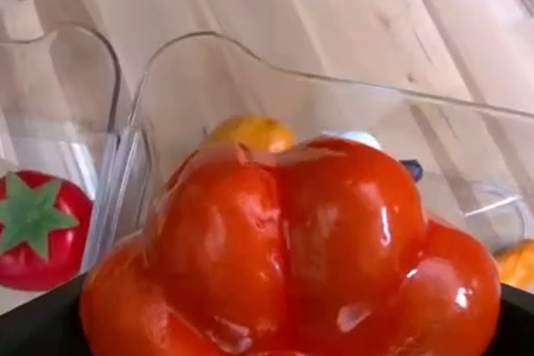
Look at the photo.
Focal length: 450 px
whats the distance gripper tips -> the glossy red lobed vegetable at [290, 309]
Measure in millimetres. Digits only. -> 39
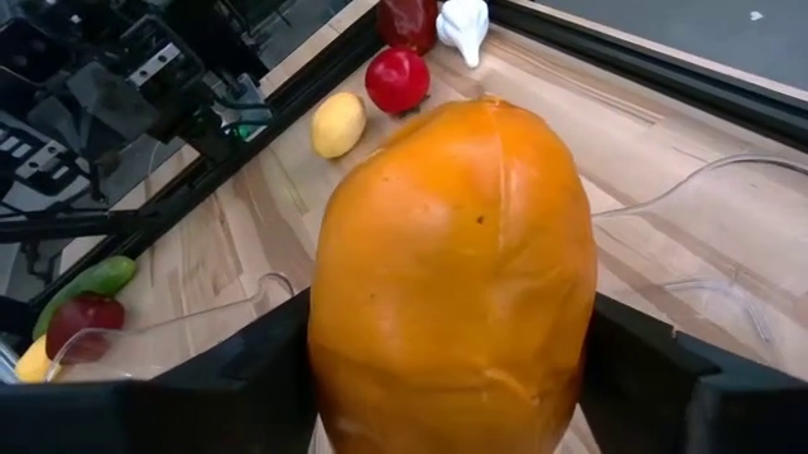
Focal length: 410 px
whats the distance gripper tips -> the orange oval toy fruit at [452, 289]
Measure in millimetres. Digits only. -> 42
